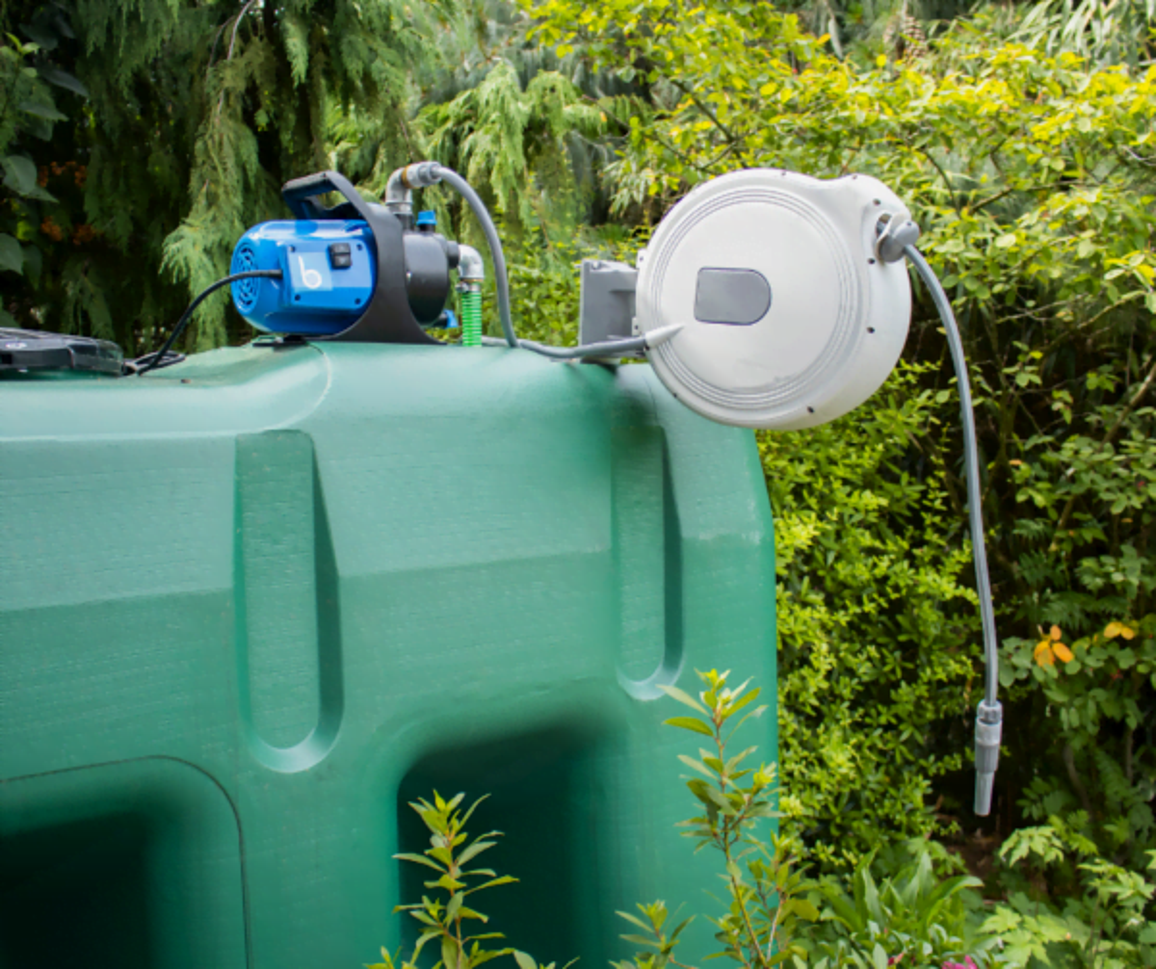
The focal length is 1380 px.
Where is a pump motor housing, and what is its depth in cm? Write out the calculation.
Location: (332, 274)
Opposite edges: (234, 284), (455, 266)
Apparent span = sqrt((455 - 234)**2 + (284 - 266)**2) = 222 px
Actual span ~ 32.7 cm
Distance = focal length * actual span / apparent span = 1380 * 32.7 / 222 = 203.3 cm
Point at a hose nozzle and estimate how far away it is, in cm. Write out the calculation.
Location: (987, 754)
Opposite edges: (981, 815), (991, 704)
Apparent span = sqrt((991 - 981)**2 + (815 - 704)**2) = 111 px
Actual span ~ 16.4 cm
Distance = focal length * actual span / apparent span = 1380 * 16.4 / 111 = 203.9 cm
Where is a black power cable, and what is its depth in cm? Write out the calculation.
Location: (187, 316)
Opposite edges: (137, 368), (280, 270)
Apparent span = sqrt((280 - 137)**2 + (368 - 270)**2) = 173 px
Actual span ~ 27.5 cm
Distance = focal length * actual span / apparent span = 1380 * 27.5 / 173 = 219.4 cm
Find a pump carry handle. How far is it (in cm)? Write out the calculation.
Location: (324, 185)
Opposite edges: (282, 191), (368, 207)
Apparent span = sqrt((368 - 282)**2 + (207 - 191)**2) = 87 px
Actual span ~ 13.8 cm
Distance = focal length * actual span / apparent span = 1380 * 13.8 / 87 = 218.9 cm
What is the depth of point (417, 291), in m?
2.106
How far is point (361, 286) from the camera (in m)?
2.029
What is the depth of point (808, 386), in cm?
190.5
